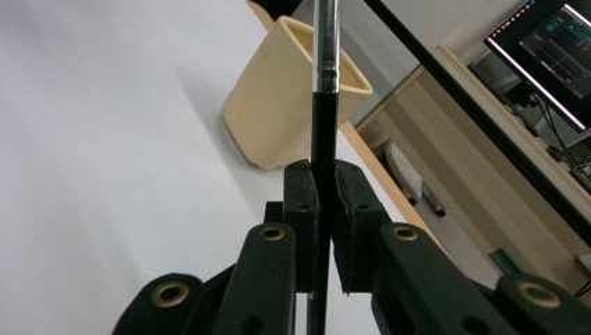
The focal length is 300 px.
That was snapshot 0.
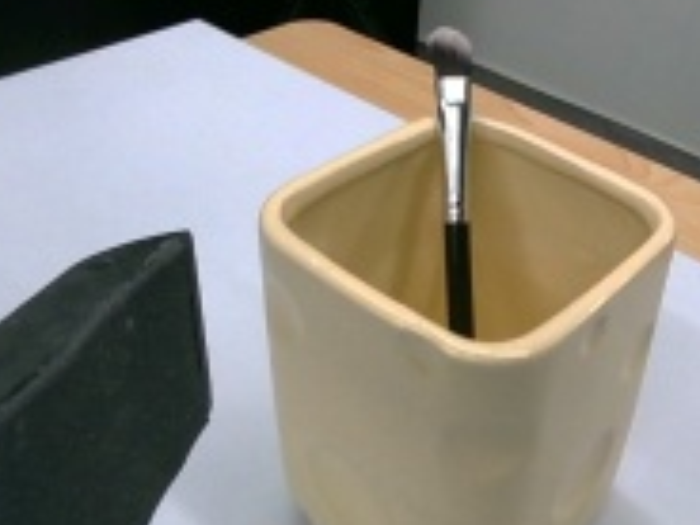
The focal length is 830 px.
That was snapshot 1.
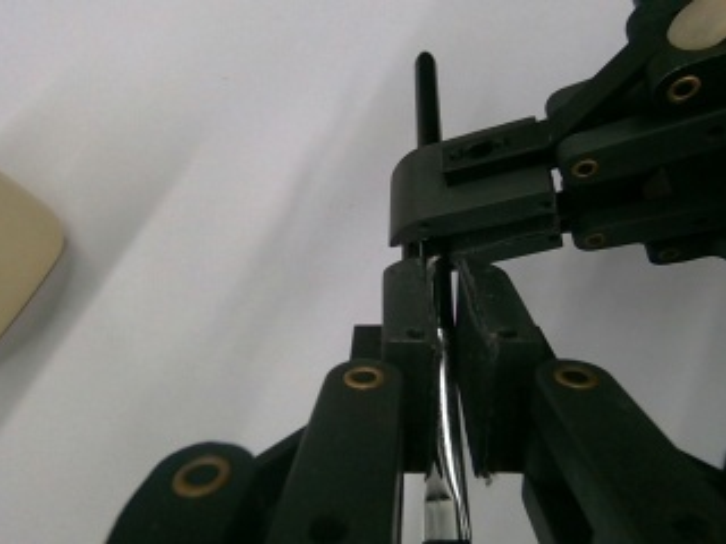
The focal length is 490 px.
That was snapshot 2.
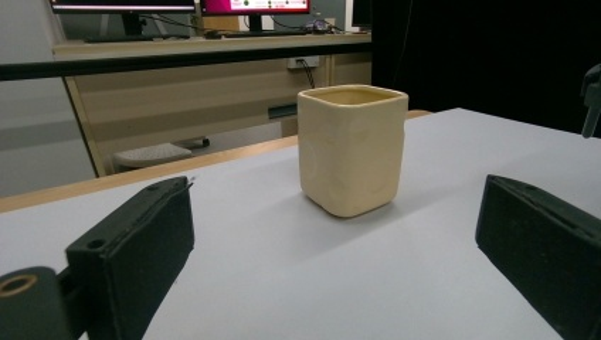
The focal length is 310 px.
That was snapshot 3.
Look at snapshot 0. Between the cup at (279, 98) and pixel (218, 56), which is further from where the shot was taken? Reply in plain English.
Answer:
Pixel (218, 56), it's more distant.
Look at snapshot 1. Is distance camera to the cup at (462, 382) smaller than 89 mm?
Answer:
No.
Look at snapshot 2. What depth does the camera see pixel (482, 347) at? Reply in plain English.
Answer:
About 78 mm from the camera.
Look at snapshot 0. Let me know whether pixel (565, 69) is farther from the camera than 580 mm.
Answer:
Yes.
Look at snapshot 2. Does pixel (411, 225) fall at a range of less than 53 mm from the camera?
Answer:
No.
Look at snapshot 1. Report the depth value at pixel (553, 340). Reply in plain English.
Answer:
Estimated at 160 mm.
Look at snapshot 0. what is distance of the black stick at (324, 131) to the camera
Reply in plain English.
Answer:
Its depth is about 94 mm.
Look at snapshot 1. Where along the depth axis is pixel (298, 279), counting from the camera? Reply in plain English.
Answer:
187 mm from the camera.
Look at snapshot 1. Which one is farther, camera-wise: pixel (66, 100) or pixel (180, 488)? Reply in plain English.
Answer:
Pixel (66, 100), it's more distant.
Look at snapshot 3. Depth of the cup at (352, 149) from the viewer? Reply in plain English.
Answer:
Depth: 255 mm.
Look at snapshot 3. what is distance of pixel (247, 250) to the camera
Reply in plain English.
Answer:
About 256 mm.
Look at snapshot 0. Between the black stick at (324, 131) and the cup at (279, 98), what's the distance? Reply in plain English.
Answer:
Somewhere around 149 mm.
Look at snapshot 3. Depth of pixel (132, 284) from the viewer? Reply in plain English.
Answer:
Roughly 63 mm.
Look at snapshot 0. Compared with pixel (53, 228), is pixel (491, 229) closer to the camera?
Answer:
No.
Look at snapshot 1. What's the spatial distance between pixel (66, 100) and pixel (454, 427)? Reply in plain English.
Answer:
About 370 mm apart.
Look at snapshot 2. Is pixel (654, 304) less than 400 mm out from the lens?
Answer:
Yes.
